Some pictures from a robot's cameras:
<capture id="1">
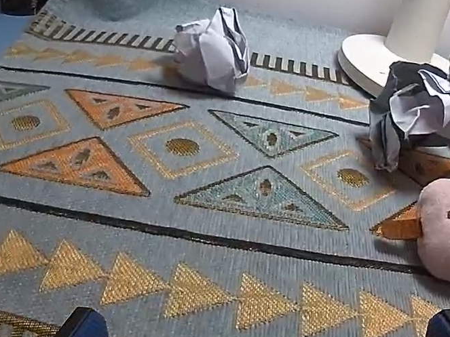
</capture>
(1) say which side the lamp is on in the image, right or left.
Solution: Right.
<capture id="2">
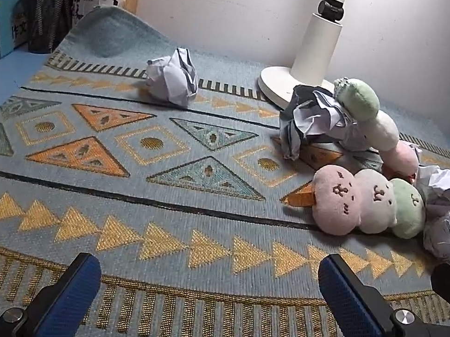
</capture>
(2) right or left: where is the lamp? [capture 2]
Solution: Right.
